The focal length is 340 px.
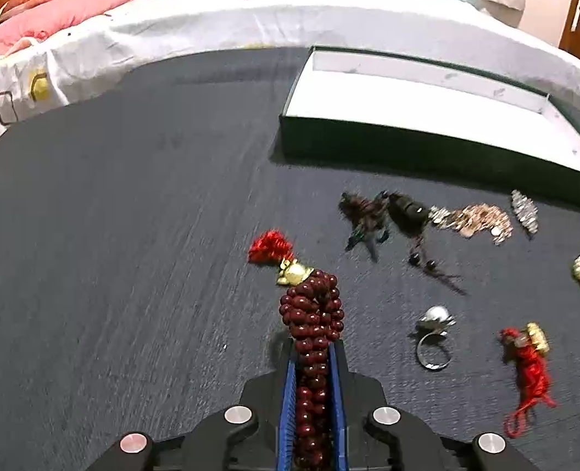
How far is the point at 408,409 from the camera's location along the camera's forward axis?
0.13 meters

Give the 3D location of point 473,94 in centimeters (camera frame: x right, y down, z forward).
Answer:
(23.1, -18.9, 36.5)

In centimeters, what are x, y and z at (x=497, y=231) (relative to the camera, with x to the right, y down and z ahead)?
(14.0, -0.6, 19.9)

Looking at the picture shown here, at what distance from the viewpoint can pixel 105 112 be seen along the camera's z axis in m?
0.34

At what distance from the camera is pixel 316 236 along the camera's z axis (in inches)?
7.80

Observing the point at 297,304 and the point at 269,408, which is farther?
the point at 297,304

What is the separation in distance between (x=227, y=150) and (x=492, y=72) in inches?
20.70

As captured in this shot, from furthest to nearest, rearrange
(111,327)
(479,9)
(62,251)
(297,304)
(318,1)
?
1. (479,9)
2. (318,1)
3. (62,251)
4. (111,327)
5. (297,304)

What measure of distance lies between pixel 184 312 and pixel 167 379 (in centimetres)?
3.7

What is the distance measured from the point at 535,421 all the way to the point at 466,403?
0.140 feet

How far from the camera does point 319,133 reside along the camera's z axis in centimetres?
23.4

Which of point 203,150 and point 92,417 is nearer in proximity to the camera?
point 92,417

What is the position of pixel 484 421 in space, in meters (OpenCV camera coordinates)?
(0.089, 0.084, 0.119)

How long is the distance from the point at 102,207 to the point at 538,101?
1.683ft

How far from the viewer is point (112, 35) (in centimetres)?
54.5

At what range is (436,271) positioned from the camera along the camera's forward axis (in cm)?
17.9

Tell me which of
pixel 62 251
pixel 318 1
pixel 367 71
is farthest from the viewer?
pixel 318 1

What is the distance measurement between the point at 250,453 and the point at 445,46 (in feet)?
2.10

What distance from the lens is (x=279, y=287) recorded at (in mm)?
174

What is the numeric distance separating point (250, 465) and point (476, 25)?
680mm

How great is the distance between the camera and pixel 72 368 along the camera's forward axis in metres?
0.14

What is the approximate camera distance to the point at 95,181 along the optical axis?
9.74 inches

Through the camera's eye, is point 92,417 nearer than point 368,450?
No
